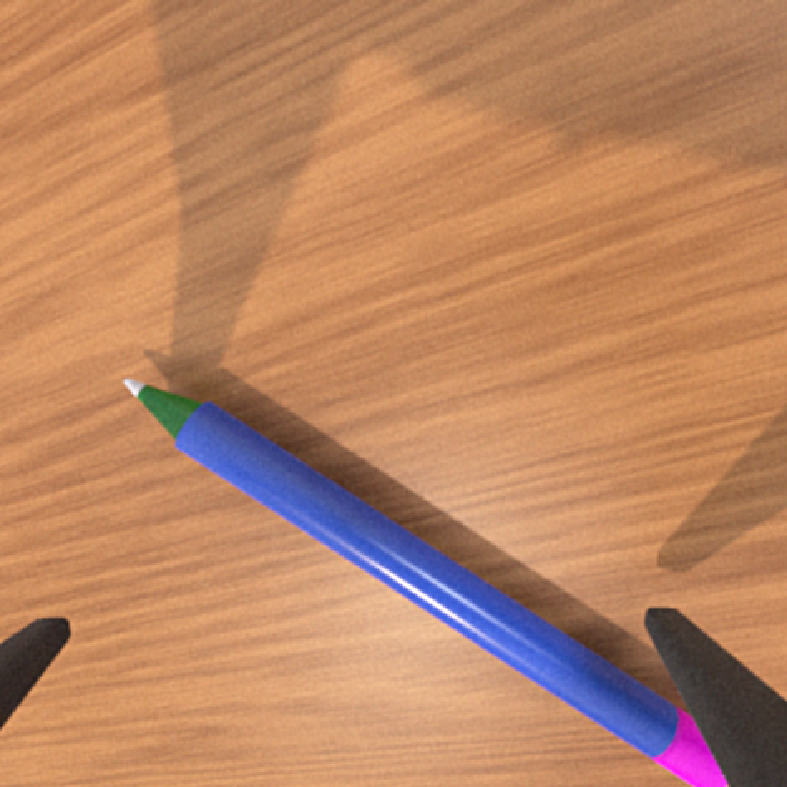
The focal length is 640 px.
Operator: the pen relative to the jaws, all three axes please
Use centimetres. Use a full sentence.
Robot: Head 1.3 centimeters to the right, 0.3 centimeters up and 0.7 centimeters forward.
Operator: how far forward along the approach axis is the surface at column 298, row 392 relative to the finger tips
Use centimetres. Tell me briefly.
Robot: Approximately 2.0 centimeters.
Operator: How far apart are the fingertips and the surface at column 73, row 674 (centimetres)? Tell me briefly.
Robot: 9.5 centimeters from the fingertips.
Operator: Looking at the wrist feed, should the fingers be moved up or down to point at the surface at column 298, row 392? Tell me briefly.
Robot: It's up.
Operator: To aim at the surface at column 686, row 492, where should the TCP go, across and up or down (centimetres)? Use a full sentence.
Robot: Move the gripper 5.4 centimeters to the right and 2.0 centimeters up.
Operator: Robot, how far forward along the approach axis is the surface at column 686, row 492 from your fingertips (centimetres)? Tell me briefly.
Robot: Roughly 0.5 centimeters ahead of the tips.
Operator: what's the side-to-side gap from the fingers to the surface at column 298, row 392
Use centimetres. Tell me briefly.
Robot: It's 1.2 centimeters to the left.
